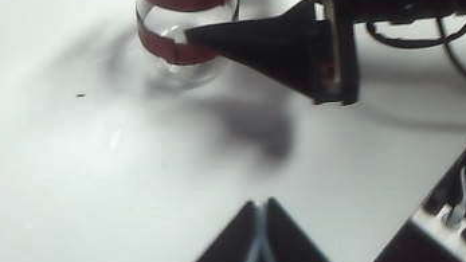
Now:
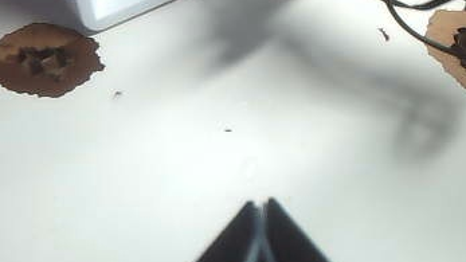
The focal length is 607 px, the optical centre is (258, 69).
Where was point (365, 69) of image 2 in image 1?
hidden
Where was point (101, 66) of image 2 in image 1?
out of view
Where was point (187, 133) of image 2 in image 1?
[26, 106]
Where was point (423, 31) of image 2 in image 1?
out of view
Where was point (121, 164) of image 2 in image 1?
out of view
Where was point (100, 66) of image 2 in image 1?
out of view
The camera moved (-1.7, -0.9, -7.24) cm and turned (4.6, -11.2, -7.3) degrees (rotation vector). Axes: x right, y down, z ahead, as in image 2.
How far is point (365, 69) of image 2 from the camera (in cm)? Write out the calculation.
Same point in image 1: hidden, so can't triangulate
Estimated depth ≈ 53.1 cm
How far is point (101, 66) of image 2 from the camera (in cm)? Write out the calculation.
Same point in image 1: out of view, so can't triangulate
Estimated depth ≈ 52.9 cm
